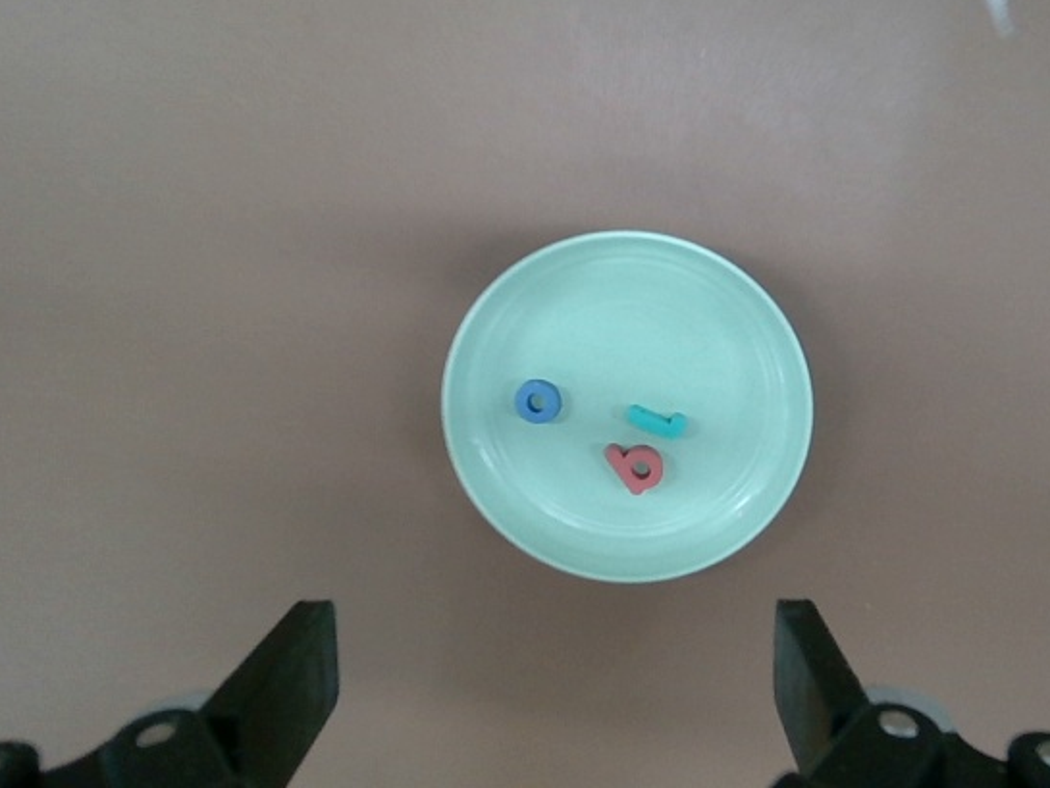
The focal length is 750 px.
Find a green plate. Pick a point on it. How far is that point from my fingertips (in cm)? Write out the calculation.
Where the fingertips would meet: pixel (558, 616), depth: about 16.4 cm
Green plate: pixel (648, 320), depth: about 41.0 cm
Ahead = object depth - fingertip depth = 41.0 - 16.4 = 24.6 cm
Right of the fingertips: about 3.4 cm
Down from the fingertips: about -6.9 cm
Straight-line distance = sqrt(ahead^2 + right^2 + down^2) = sqrt(24.6^2 + 3.4^2 + (-6.9)^2) = 25.8 cm
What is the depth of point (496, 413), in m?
0.424
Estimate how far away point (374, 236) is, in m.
0.415
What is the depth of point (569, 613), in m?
0.460
